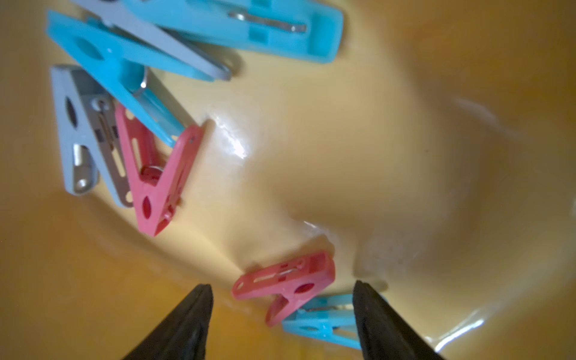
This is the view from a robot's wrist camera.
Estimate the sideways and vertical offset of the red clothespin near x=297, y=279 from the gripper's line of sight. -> Right by 0.005 m, then up by 0.008 m
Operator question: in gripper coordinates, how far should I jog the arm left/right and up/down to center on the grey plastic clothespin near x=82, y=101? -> Left by 0.076 m, then up by 0.078 m
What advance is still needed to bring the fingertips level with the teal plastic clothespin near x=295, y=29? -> 0.008 m
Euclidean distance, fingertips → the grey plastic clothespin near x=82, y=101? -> 0.110 m
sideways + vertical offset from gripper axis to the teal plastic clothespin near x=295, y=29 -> Right by 0.003 m, then up by 0.098 m
